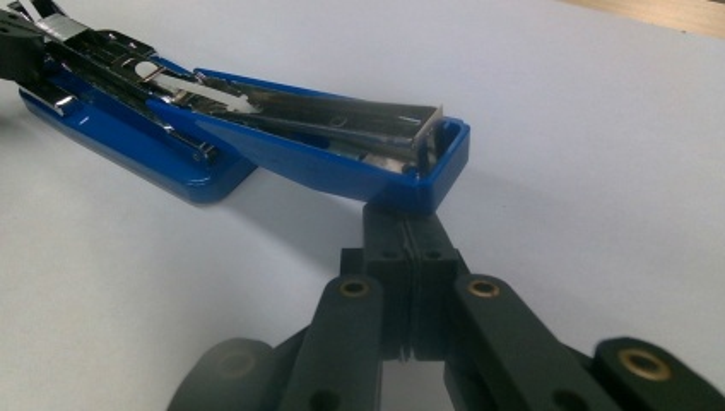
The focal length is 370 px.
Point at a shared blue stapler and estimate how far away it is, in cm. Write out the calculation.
Position in the image: (190, 125)
Edges: (201, 202), (236, 75)
Apparent size = √((236 - 201)² + (202 - 75)²) = 132 px
True size ≈ 4.9 cm
Distance = focal length · true size / apparent size = 370 · 4.9 / 132 = 13.7 cm
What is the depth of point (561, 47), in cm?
20.1
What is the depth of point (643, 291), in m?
0.119
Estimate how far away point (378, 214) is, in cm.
9.3
